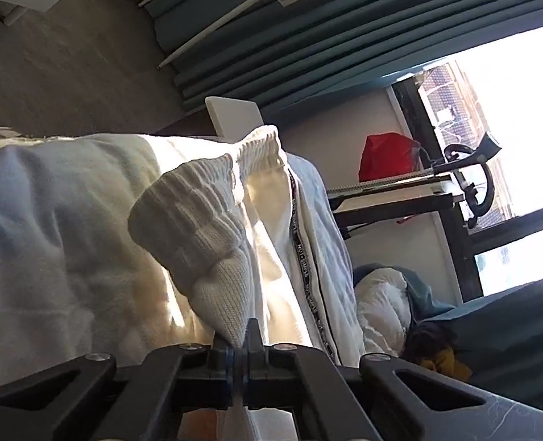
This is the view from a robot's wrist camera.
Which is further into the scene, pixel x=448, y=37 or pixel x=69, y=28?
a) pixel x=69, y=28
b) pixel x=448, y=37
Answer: b) pixel x=448, y=37
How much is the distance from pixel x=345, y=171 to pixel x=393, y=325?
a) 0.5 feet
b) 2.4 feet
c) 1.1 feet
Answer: b) 2.4 feet
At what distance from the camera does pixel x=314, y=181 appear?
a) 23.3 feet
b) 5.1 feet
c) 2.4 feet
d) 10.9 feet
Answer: c) 2.4 feet
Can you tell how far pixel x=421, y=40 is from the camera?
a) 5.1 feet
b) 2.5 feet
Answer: a) 5.1 feet
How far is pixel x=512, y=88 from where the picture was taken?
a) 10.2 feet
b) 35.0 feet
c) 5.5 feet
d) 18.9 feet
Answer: c) 5.5 feet
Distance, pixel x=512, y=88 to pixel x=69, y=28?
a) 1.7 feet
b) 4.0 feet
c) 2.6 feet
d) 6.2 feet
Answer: d) 6.2 feet
